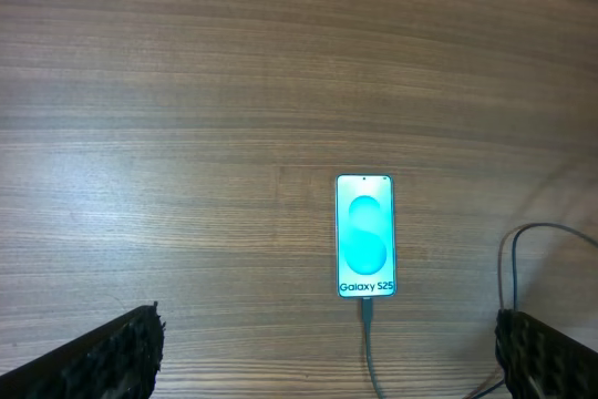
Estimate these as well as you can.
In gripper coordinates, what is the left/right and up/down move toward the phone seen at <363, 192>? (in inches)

right: 1.3 in / down: 4.4 in

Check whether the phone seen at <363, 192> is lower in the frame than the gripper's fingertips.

no

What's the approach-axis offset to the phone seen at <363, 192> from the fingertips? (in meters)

~0.326 m

